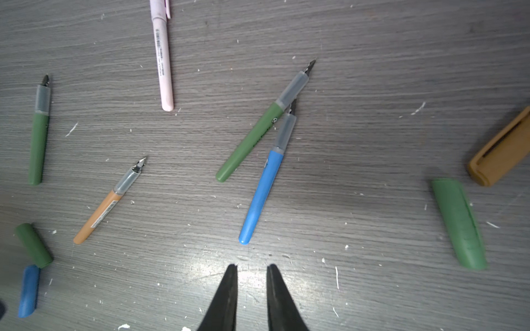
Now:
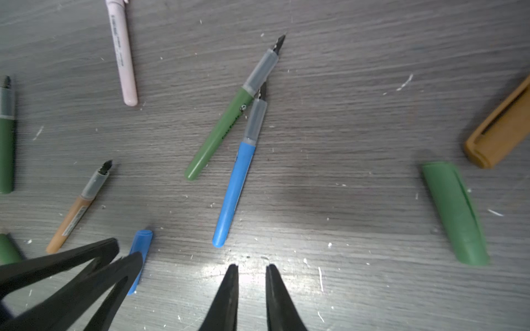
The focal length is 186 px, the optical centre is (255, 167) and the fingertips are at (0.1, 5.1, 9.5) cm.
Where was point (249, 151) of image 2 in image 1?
[278, 159]
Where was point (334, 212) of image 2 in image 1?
[352, 218]
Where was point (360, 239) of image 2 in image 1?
[374, 242]
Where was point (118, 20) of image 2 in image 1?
[162, 34]
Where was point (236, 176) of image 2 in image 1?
[265, 181]
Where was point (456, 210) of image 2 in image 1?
[459, 220]
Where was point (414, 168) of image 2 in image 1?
[424, 182]
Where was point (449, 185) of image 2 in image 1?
[454, 199]
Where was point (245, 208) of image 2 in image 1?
[270, 210]
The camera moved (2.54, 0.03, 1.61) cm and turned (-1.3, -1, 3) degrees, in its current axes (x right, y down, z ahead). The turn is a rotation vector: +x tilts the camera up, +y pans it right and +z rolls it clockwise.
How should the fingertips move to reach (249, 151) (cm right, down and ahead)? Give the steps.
Match in image 1: (278, 159)
Lens distortion: small
With the camera's turn undone = (278, 159) rotated by (1.3, 1, -3) degrees = (281, 153)
Disparity in x = 281 - 249 = 32 px
Pixels from centre = 281 - 255 = 26 px
Depth = (focal length × move right - pixels from centre × move ahead) / disparity = (186 × 2.54 - 26 × 1.61) / 32 = (472.44 - 41.86) / 32 = 430.58 / 32 = 13.5 cm
Right of the camera = (x - centre x) × depth / focal length = (249 - 255) × 13.5 / 186 = -0.4 cm
Down from the camera = (y - centre y) × depth / focal length = (151 - 167) × 13.5 / 186 = -1.2 cm
Offset = (right, down, depth) - fingertips = (-0.4, -1.2, 13.5) - (0.1, 5.1, 9.5) = (-0.5, -6.3, 4.0) cm
Is that point where the fingertips would close? no
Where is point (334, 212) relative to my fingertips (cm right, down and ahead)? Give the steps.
Match in image 1: (352, 218)
Lens distortion: small
With the camera's turn undone = (352, 218) rotated by (1.3, 1, -3) degrees = (358, 209)
Disparity in x = 358 - 334 = 24 px
Pixels from centre = 358 - 255 = 103 px
Depth = (focal length × move right - pixels from centre × move ahead) / disparity = (186 × 2.54 - 103 × 1.61) / 24 = (472.44 - 165.83) / 24 = 306.61 / 24 = 12.8 cm
Right of the camera ≈ 5.5 cm
Down from the camera ≈ 2.9 cm
Offset = (right, down, depth) - fingertips = (5.5, 2.9, 12.8) - (0.1, 5.1, 9.5) = (5.4, -2.2, 3.3) cm
Is that point where the fingertips would close? no
